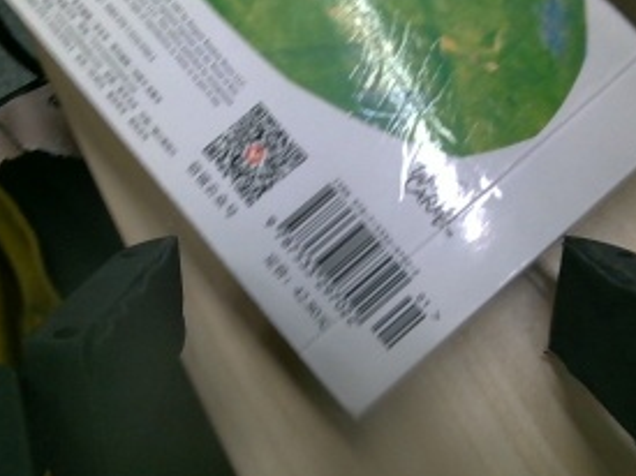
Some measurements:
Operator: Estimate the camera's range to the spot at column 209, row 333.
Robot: 12 centimetres
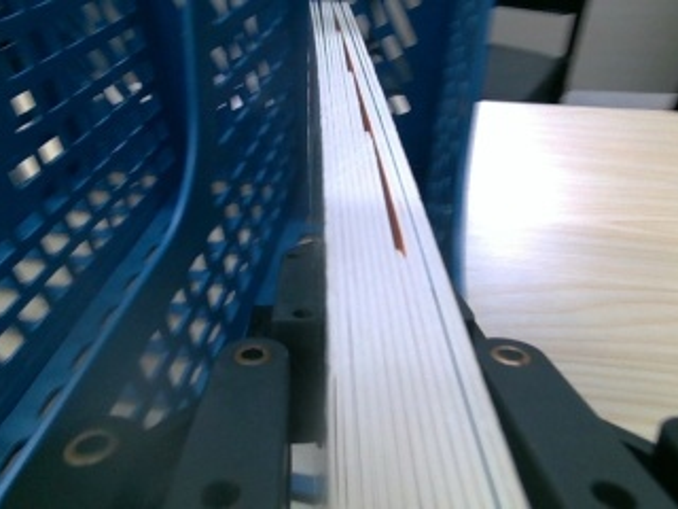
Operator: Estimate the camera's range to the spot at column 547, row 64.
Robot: 108 centimetres
